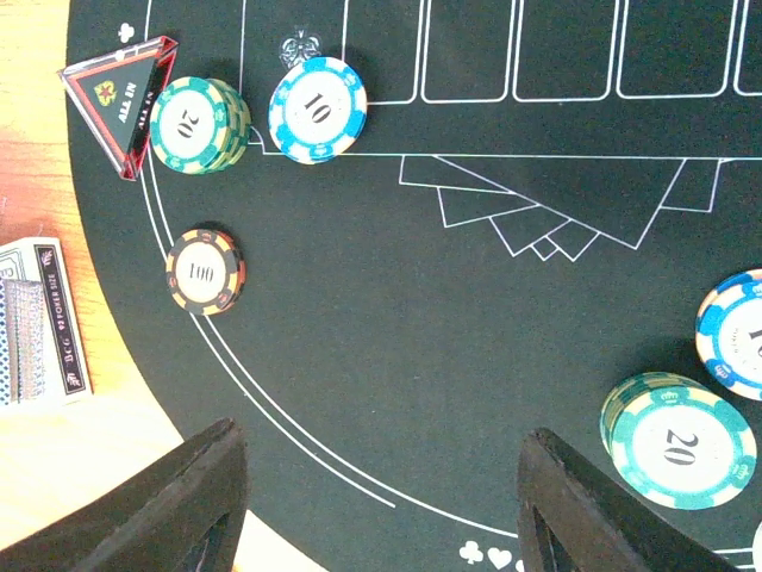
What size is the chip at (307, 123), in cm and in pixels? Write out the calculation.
Real span ≈ 4.2 cm
Edge pixels: (284, 153), (351, 69)
Span in pixels = √((351 - 284)² + (153 - 69)²) = 107 px
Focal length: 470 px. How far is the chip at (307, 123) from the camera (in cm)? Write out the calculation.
Distance from the camera = focal length × real span / span in pixels = 470 × 4.2 / 107 = 18.4 cm
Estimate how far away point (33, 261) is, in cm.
23.8
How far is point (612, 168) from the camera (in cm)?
16.6
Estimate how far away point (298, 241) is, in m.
0.206
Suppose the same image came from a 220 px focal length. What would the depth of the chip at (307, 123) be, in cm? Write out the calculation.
Distance from the camera = focal length × real span / span in pixels = 220 × 4.2 / 107 = 8.6 cm
